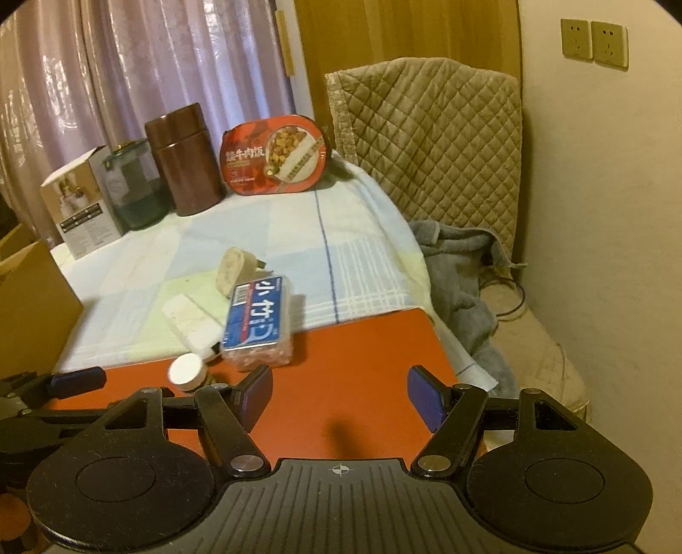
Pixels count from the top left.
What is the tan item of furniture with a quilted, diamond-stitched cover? It is a chair.
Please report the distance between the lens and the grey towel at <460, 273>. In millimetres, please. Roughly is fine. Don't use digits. Six hundred sixty-four millimetres
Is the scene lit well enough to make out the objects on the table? Yes, the lighting is bright enough to see the objects on the table clearly.
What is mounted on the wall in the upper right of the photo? Two electrical outlets
